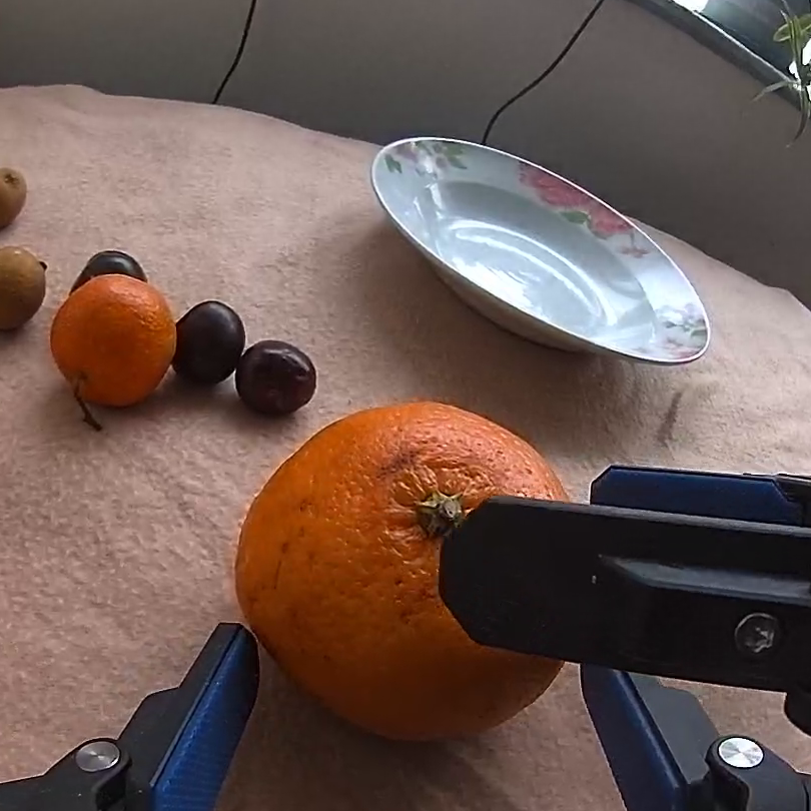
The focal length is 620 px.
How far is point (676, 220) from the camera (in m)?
0.60
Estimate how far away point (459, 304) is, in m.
0.26
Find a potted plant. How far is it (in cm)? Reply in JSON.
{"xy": [798, 7], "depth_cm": 37.8}
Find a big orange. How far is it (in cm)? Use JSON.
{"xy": [336, 559], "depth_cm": 10.2}
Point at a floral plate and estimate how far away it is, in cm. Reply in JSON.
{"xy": [554, 265], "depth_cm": 30.8}
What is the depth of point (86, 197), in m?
0.21
